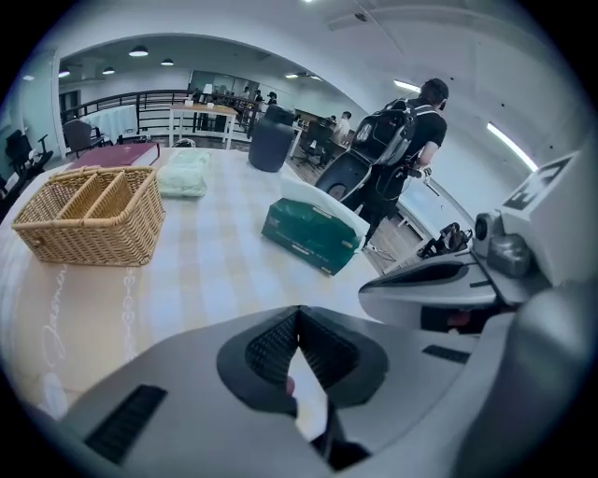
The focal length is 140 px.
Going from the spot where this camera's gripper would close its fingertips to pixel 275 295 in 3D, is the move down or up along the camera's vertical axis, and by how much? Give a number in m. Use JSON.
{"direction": "down", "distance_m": 0.035}

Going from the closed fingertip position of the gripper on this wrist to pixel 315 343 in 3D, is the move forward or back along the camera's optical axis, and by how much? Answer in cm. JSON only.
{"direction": "back", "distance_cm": 3.0}

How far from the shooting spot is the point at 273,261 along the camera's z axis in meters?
0.242

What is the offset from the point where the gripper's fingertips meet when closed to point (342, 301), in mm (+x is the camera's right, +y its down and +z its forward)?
(75, 66, 134)

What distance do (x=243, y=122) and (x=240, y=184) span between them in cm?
401.5

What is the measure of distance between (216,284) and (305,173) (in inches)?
112.03

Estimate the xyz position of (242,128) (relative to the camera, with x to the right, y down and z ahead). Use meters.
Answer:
(-1.454, -2.880, 3.034)

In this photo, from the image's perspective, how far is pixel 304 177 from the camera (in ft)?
8.178

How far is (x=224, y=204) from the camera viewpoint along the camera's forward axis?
0.286 meters

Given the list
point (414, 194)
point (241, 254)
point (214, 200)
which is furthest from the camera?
point (414, 194)

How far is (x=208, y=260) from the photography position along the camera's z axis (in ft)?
0.638

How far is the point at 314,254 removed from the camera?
244mm

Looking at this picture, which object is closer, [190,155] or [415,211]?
[190,155]

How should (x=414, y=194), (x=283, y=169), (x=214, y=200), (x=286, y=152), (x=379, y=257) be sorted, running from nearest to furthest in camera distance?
(x=214, y=200)
(x=286, y=152)
(x=283, y=169)
(x=414, y=194)
(x=379, y=257)

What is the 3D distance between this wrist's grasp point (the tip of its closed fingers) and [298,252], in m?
0.147

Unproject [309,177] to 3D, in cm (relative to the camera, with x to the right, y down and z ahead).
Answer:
(23.2, -115.1, 259.6)

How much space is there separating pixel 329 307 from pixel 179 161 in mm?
418

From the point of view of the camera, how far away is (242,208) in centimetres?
30.1

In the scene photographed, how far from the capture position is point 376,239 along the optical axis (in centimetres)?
206.9

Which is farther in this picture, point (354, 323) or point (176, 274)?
point (176, 274)

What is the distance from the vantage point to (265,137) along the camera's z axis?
1.275ft

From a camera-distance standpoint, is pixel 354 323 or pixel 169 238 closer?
pixel 354 323

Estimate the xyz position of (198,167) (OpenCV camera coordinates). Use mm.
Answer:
(-210, -148, 245)

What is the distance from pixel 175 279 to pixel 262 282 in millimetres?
127

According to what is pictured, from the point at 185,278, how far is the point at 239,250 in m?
0.095

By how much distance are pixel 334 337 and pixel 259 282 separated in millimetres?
163

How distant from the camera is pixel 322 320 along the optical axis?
80 millimetres
